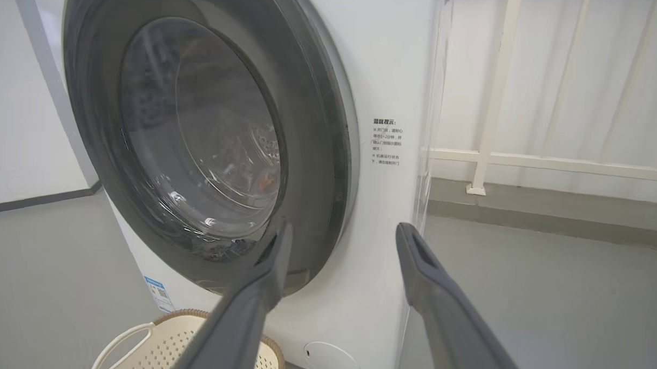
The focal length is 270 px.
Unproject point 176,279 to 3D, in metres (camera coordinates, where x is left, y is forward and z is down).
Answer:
(0.303, 0.528, 0.191)

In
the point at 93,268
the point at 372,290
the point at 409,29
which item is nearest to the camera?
the point at 409,29

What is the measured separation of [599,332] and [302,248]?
0.720m

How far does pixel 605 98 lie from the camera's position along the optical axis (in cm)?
76.7

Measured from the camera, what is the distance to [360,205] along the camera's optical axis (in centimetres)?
29.6

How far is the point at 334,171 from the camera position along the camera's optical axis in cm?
24.8

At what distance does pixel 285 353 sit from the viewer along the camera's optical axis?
47.8 cm

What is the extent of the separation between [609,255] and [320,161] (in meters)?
1.073

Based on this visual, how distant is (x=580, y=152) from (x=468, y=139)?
0.359m

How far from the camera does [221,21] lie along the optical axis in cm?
24.6

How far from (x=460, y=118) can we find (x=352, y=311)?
32.95 inches

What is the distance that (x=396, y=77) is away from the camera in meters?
0.234

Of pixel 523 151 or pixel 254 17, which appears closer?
pixel 254 17

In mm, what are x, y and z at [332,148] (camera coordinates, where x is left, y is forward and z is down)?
(-4, 241, -32)

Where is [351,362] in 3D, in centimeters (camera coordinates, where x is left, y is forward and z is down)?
(-3.7, 41.4, 28.6)

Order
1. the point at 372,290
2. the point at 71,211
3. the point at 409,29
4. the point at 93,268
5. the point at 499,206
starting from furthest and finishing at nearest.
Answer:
the point at 71,211, the point at 499,206, the point at 93,268, the point at 372,290, the point at 409,29

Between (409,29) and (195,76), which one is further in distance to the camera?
(195,76)

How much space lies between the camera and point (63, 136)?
1.243 meters

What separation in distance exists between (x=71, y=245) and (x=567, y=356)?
58.00 inches

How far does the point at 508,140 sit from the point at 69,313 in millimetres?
1419

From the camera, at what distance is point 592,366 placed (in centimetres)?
46.8

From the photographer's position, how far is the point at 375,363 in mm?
392

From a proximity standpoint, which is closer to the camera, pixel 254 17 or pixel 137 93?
pixel 254 17
